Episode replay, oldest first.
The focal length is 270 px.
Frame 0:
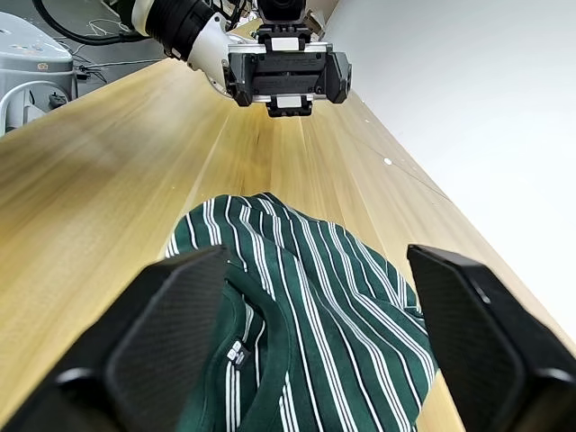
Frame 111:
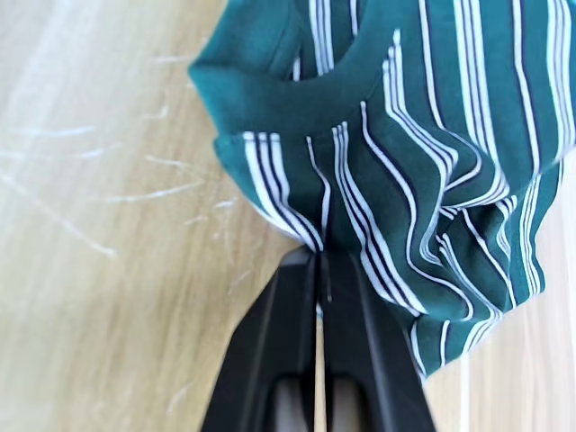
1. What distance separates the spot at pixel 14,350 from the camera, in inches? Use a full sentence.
The spot at pixel 14,350 sits 2.6 inches from the camera.
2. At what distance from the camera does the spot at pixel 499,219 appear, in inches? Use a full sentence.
The camera depth at the spot at pixel 499,219 is 5.9 inches.
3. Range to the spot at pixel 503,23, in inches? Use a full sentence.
Along the camera's viewing axis, the spot at pixel 503,23 is 5.2 inches out.
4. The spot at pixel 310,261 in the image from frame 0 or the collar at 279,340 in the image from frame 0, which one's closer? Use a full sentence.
Measured from the camera, the closer of the collar at 279,340 in the image from frame 0 and the spot at pixel 310,261 in the image from frame 0 is the collar at 279,340 in the image from frame 0.
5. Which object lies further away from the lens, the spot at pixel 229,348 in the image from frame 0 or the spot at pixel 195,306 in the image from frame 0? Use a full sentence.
Seen from the camera, of the spot at pixel 229,348 in the image from frame 0 and the spot at pixel 195,306 in the image from frame 0 the further one is the spot at pixel 229,348 in the image from frame 0.
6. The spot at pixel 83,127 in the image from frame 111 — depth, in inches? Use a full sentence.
The spot at pixel 83,127 in the image from frame 111 is at a depth of 3.1 inches.
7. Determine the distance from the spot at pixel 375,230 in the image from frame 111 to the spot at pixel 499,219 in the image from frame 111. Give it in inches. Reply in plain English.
Straight-line distance, the spot at pixel 375,230 in the image from frame 111 to the spot at pixel 499,219 in the image from frame 111: 3.7 inches.
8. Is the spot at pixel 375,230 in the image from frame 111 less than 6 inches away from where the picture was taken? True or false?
true
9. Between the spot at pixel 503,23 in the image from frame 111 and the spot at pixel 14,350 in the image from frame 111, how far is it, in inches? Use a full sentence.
In the real scene, the spot at pixel 14,350 in the image from frame 111 and the spot at pixel 503,23 in the image from frame 111 are separated by 8.9 inches, point to point.
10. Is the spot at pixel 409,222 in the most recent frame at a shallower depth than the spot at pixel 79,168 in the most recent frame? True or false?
false
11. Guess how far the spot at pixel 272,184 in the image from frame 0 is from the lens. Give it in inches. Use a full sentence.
The estimated depth of the spot at pixel 272,184 in the image from frame 0 from the camera is 16.4 inches.
